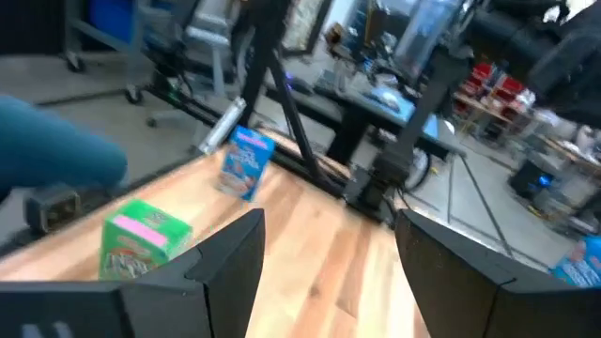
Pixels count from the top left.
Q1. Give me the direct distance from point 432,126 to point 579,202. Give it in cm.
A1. 451.2 cm

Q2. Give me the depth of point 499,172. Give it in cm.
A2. 510.3 cm

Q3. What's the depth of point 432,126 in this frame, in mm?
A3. 1133 mm

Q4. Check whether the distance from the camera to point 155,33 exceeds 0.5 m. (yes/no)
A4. yes

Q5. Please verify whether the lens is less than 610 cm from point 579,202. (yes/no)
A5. yes

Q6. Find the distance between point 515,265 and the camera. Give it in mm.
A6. 65 mm

